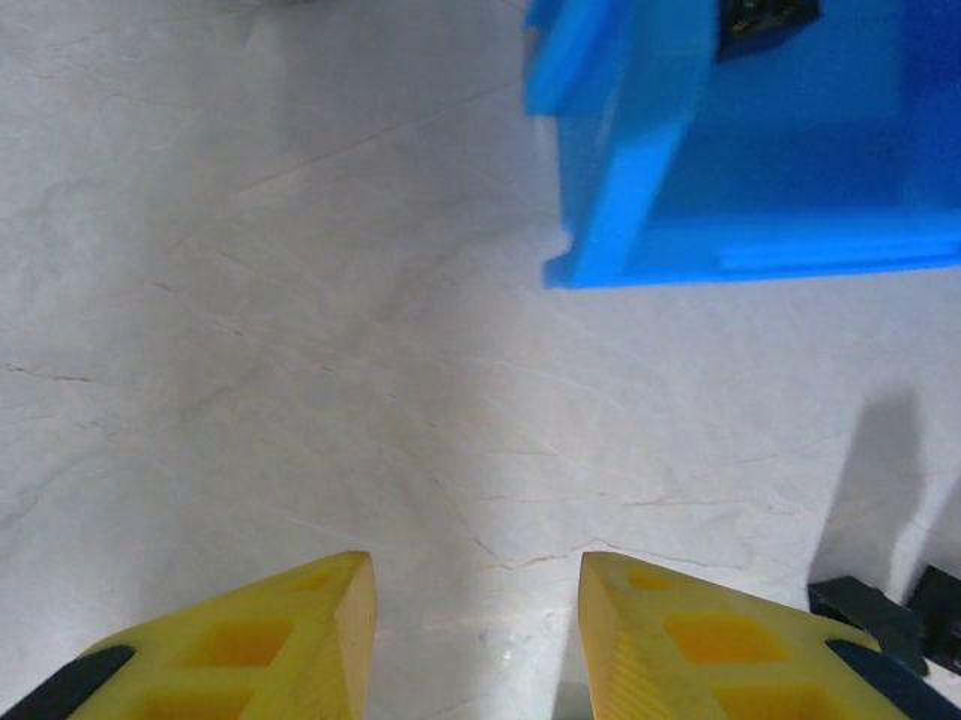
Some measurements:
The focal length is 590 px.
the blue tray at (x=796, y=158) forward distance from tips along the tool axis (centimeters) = 15.0
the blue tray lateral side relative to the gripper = right
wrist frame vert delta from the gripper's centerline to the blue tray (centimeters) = up by 4.7
